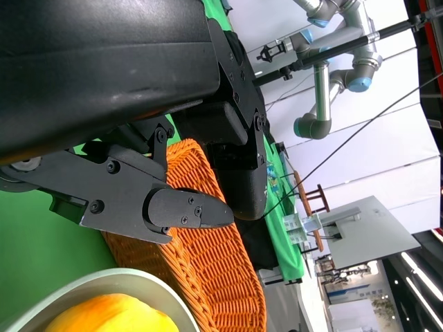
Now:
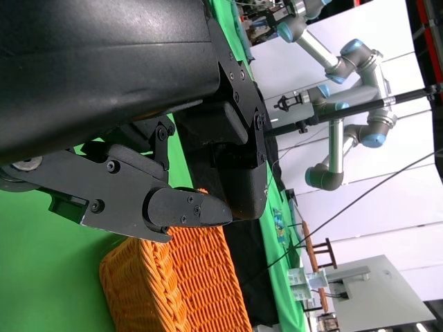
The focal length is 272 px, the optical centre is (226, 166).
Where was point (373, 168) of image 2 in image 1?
[360, 113]
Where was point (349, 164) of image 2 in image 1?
[336, 109]
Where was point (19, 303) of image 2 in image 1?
[25, 255]
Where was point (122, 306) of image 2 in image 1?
[126, 252]
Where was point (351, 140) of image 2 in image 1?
[337, 86]
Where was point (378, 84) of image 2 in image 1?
[362, 23]
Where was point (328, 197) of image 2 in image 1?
[317, 144]
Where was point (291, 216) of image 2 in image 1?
[282, 168]
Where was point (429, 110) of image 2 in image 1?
[414, 47]
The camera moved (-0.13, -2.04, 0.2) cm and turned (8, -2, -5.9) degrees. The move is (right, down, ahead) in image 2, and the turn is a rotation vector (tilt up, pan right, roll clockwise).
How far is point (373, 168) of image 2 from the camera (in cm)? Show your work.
Same point in image 1: (360, 113)
Lens distortion: small
Without the rotation = (360, 113) rotated by (-8, 2, 5.9) degrees = (373, 165)
Shift in y = 165 − 168 = -3 px, too small to triangulate
Depth ≈ 176.7 cm
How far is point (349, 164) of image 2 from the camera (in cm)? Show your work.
Same point in image 1: (336, 109)
Lens distortion: small
Without the rotation = (336, 109) rotated by (-8, 2, 5.9) degrees = (349, 159)
Shift in y = 159 − 164 = -5 px, too small to triangulate
Depth ≈ 179.0 cm
